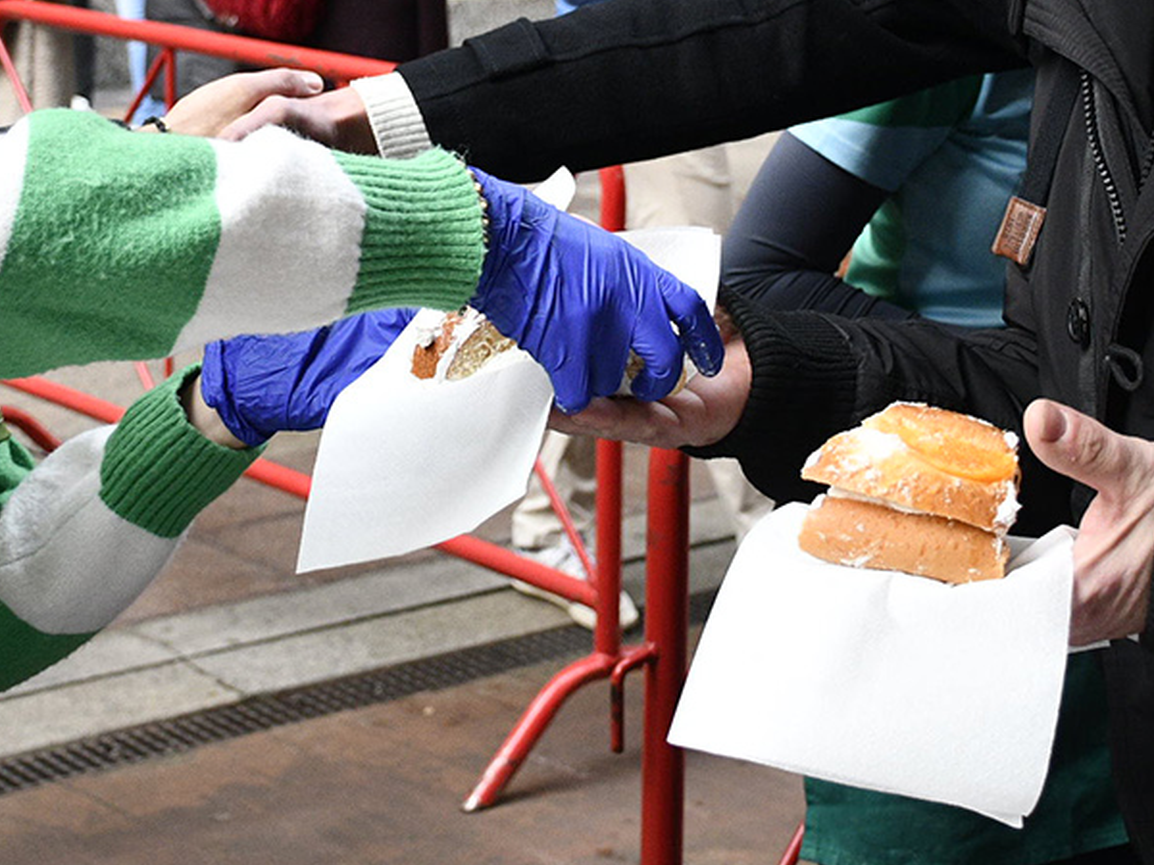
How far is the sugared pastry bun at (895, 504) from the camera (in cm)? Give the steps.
Edge pixels: (801, 474), (1018, 474)
Real size ≈ 16.4 cm
Size in the image = 1018 − 801 = 217 px
Focal length ≈ 2470 px
Depth = focal length × real size ÷ size in the image = 2470 × 16.4 ÷ 217 = 186.7 cm
